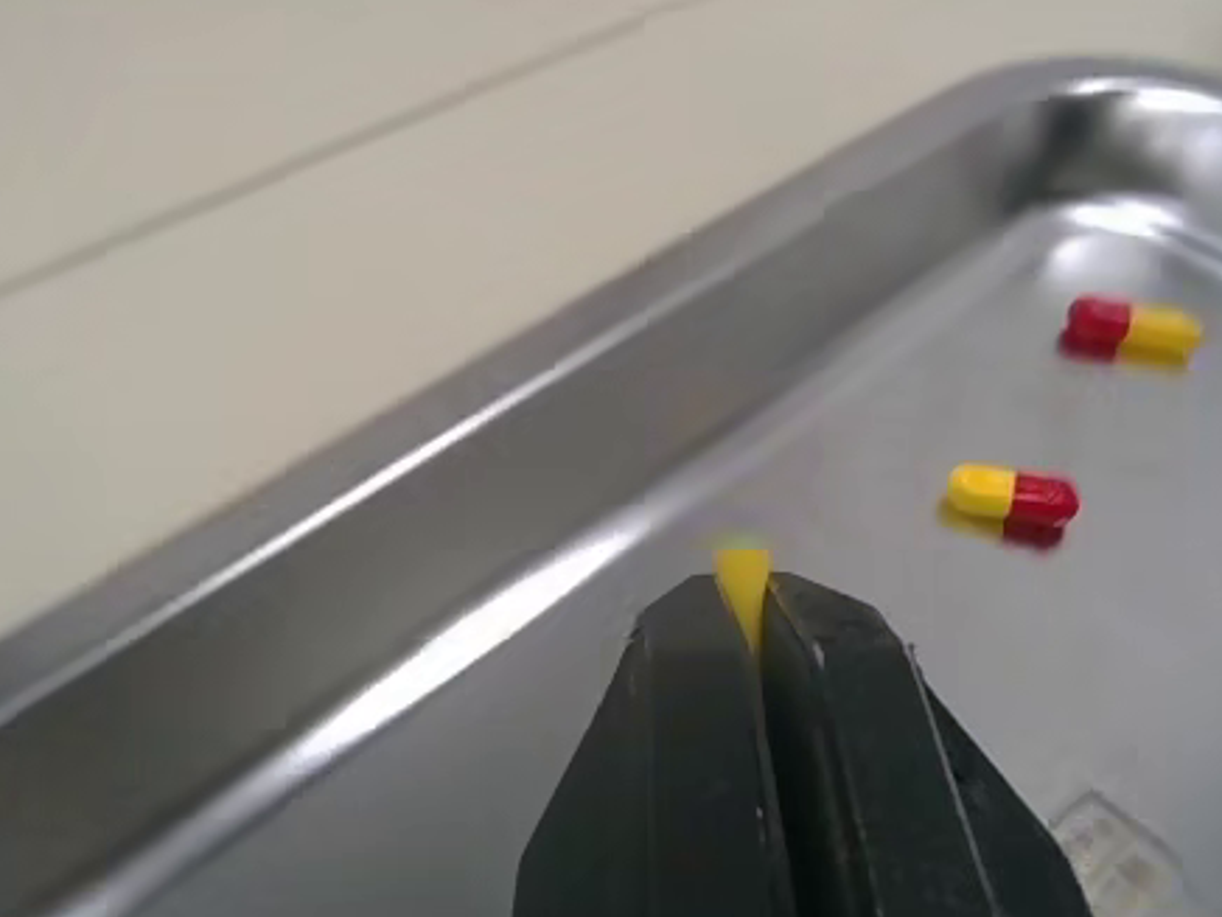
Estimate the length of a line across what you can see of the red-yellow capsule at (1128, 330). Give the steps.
Actual size ~ 2.4 cm
Edge pixels: (1067, 322), (1201, 341)
Size in the image = sqrt((1201 - 1067)**2 + (341 - 322)**2) = 135 px
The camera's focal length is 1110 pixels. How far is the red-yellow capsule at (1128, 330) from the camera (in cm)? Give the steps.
Distance from the camera = focal length * actual size / size in the image = 1110 * 2.4 / 135 = 19.7 cm
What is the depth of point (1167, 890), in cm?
13.9
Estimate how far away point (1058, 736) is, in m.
0.15
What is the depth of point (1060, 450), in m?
0.19
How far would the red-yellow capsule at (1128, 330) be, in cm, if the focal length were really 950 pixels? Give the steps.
Distance from the camera = focal length * actual size / size in the image = 950 * 2.4 / 135 = 16.9 cm
